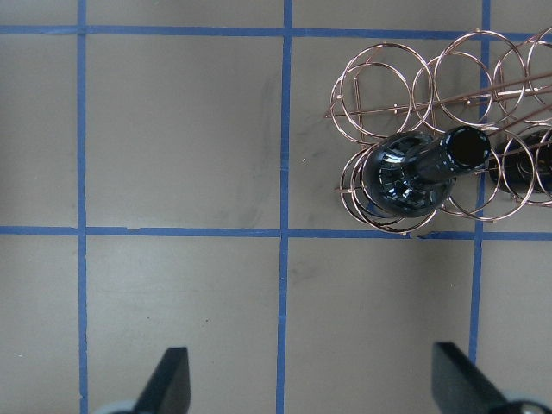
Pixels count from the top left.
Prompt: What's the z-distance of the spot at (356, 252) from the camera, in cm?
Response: 48.6 cm

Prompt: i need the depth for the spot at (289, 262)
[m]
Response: 0.487 m

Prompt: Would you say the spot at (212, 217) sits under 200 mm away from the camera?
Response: no

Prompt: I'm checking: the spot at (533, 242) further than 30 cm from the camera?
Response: yes

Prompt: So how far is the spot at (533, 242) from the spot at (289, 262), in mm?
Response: 301 mm

